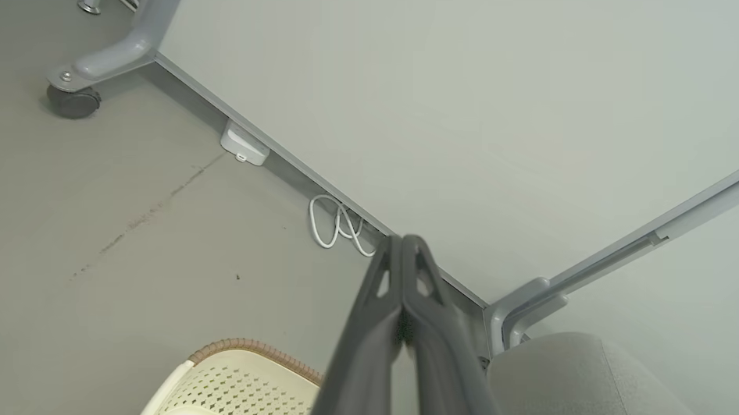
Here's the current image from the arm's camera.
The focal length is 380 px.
Find the depth of the seat seen at x=585, y=411.
(a) 51 cm (b) 18 cm (c) 26 cm (d) 36 cm
(a) 51 cm
I'd like to know the distance between the seat seen at x=585, y=411 and point x=694, y=340.
(a) 66 cm (b) 18 cm (c) 10 cm (d) 35 cm
(a) 66 cm
Camera distance of point x=135, y=164?
(a) 37 cm (b) 21 cm (c) 65 cm (d) 12 cm
(c) 65 cm
From where this photo was taken, how far away is point x=9, y=242?
(a) 48 cm (b) 73 cm
(a) 48 cm
Looking at this photo, what's the depth of point x=694, y=340?
(a) 18 cm (b) 88 cm (c) 8 cm (d) 40 cm
(b) 88 cm
Could you estimate how far point x=620, y=112 is from the camera?
(a) 63 cm (b) 114 cm (c) 374 cm (d) 207 cm
(a) 63 cm
Estimate the true distance between point x=275, y=191 and point x=135, y=164.
(a) 45 cm (b) 25 cm (c) 79 cm
(b) 25 cm
please estimate depth for point x=275, y=191
(a) 52 cm (b) 21 cm (c) 82 cm (d) 33 cm
(c) 82 cm
